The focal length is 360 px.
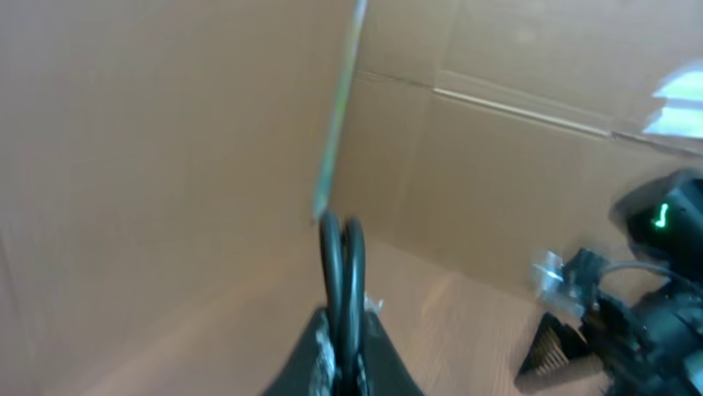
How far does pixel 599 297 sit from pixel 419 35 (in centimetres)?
70.0

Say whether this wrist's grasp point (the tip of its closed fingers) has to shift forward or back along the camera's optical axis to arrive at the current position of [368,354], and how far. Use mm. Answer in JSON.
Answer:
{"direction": "back", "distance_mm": 28}

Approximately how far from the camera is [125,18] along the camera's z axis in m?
0.395

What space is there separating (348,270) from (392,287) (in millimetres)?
740

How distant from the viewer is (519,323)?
781mm

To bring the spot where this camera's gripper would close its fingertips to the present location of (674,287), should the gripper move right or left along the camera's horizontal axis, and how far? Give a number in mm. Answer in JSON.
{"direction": "right", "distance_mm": 249}

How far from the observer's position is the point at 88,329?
19.78 inches

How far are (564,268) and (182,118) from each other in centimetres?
50.8

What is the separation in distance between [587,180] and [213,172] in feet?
2.484

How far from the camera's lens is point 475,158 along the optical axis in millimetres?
846

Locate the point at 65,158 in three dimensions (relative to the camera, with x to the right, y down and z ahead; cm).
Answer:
(-32.3, -4.5, 39.7)

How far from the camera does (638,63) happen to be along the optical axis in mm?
660

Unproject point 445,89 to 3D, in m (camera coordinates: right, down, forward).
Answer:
(0.215, -0.252, 0.826)

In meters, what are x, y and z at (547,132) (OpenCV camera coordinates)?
(0.419, -0.142, 0.763)

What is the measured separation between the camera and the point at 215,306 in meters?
0.639

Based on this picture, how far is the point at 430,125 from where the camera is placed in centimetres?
86.8

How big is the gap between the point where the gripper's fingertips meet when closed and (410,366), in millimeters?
591

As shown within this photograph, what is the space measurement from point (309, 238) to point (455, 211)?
0.377 meters

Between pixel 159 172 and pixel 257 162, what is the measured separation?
22.7cm

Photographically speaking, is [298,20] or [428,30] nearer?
[298,20]

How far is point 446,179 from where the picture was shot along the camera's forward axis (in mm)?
895

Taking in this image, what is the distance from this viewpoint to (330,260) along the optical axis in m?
0.084

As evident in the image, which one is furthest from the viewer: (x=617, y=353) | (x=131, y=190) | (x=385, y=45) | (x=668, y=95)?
(x=385, y=45)

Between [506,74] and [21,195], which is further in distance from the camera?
[506,74]

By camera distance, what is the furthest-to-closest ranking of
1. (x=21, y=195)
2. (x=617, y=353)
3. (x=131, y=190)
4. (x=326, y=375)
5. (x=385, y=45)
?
(x=385, y=45), (x=131, y=190), (x=21, y=195), (x=617, y=353), (x=326, y=375)

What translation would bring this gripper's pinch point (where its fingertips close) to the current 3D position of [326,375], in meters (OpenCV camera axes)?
(-0.003, -0.003, -0.034)

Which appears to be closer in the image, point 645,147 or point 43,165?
point 43,165
